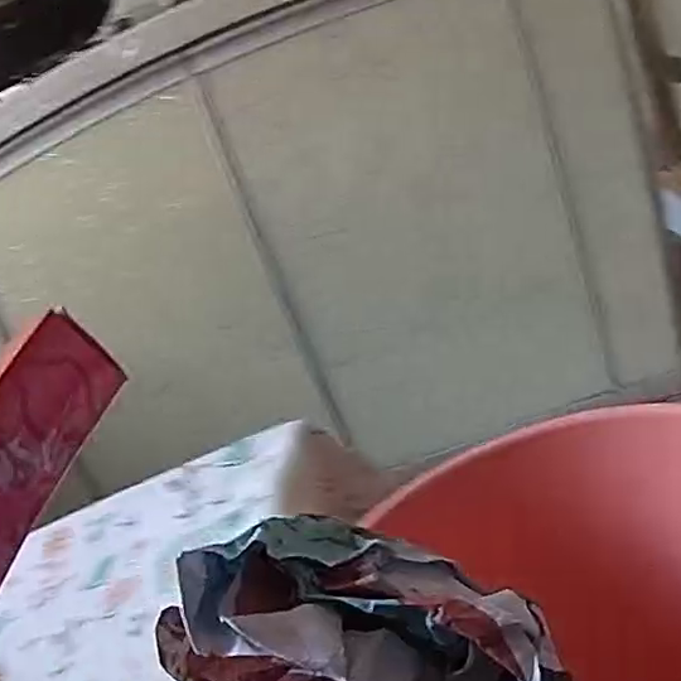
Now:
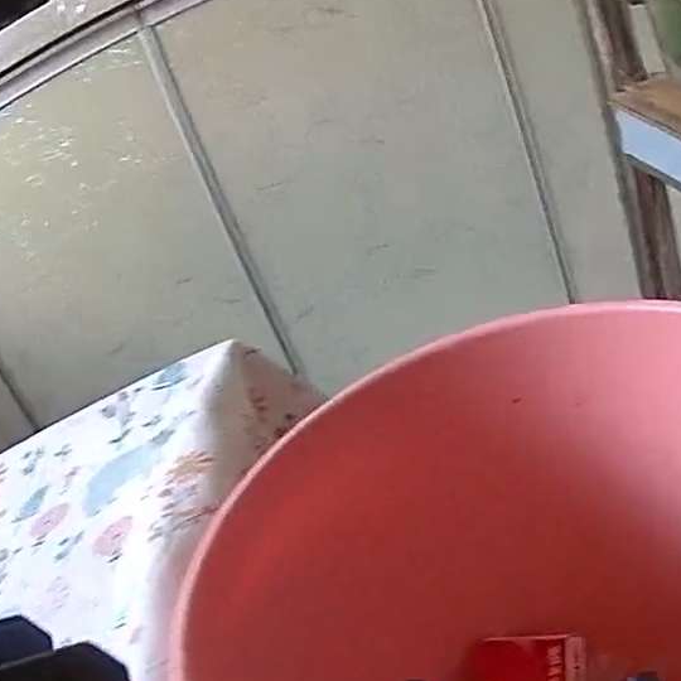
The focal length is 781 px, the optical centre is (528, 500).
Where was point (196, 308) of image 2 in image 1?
[240, 353]
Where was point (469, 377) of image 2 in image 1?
[528, 473]
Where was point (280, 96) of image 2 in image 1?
[327, 149]
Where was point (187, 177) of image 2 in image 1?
[234, 225]
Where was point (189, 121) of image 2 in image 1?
[237, 170]
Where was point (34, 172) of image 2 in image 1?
[82, 213]
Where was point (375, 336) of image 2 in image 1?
[415, 386]
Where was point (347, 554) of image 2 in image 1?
hidden
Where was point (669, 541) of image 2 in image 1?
out of view
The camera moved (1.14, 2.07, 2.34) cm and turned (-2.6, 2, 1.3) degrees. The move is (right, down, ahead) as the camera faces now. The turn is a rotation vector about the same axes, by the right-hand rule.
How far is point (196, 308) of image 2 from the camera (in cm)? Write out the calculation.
Same point in image 1: (240, 353)
Lens distortion: too large to triangulate
Depth ≈ 93.0 cm
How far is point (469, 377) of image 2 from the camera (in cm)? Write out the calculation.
Same point in image 1: (528, 473)
Lens distortion: small
Corrected for the turn = (528, 473) rotated by (2.6, -2, -1.3) degrees = (500, 438)
Disparity in y = 438 - 377 = 61 px
Pixels from centre = 438 - 500 = -62 px
Depth = (focal length * move down - pixels from centre * move ahead) / disparity = (781 * 2.07 - (-62) * 2.34) / 61 = (1616.67 - (-145.08)) / 61 = 1761.75 / 61 = 28.9 cm
